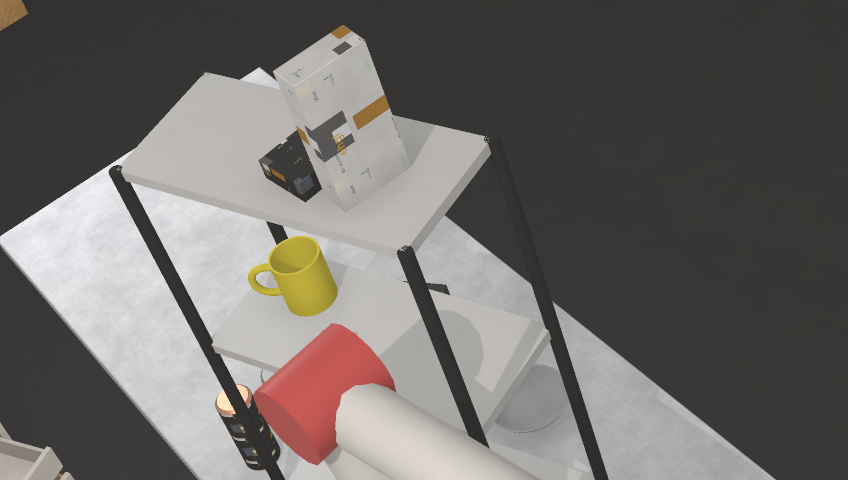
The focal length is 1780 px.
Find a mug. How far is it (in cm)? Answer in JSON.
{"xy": [298, 276], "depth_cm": 218.2}
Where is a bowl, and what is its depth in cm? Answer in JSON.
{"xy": [535, 401], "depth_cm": 245.5}
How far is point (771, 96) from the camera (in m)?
4.162
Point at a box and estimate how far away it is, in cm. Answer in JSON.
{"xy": [343, 117], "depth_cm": 182.0}
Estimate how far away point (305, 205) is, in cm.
191.0
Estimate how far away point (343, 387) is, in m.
1.872
